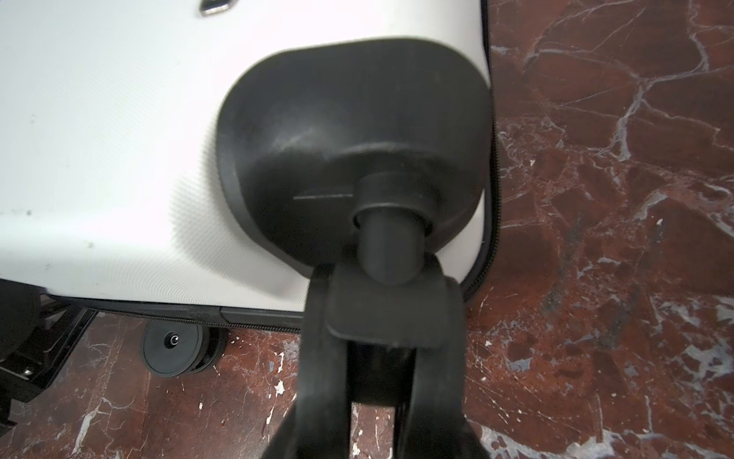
> Work out which of the spot at pixel <160, 192> and the spot at pixel <689, 179> is closer to the camera.
Pretty sure it's the spot at pixel <160, 192>.
> Work out which of the spot at pixel <41, 398> and the spot at pixel <251, 359> is closer to the camera.
Pretty sure it's the spot at pixel <251, 359>.
> Work out which of the spot at pixel <44, 400> and the spot at pixel <607, 272> is closer to the camera.
Pretty sure it's the spot at pixel <607, 272>.
> distance the spot at pixel <585, 294> and the spot at pixel <44, 400>
[inches]
That's roughly 22.1 in.
> Find the distance between the spot at pixel <160, 192> and the spot at pixel <689, 179>. [inches]
About 13.9 in, straight-line.
